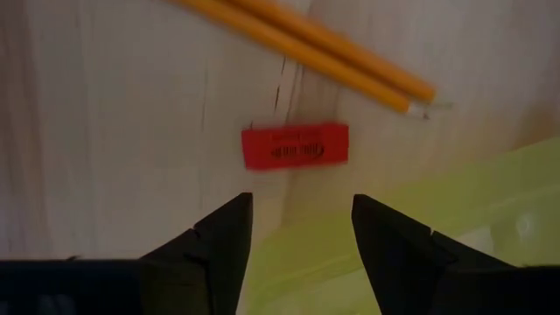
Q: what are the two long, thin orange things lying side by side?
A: they look like a pair of pencils.
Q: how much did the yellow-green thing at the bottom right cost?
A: can't tell from the photo
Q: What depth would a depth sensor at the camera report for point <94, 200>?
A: Around 14.2 centimeters.
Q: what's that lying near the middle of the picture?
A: a small red block with dark markings, maybe an eraser
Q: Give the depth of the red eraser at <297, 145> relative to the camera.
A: Around 14.0 centimeters.
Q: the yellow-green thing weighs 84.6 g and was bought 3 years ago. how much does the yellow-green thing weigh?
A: 84.6 g
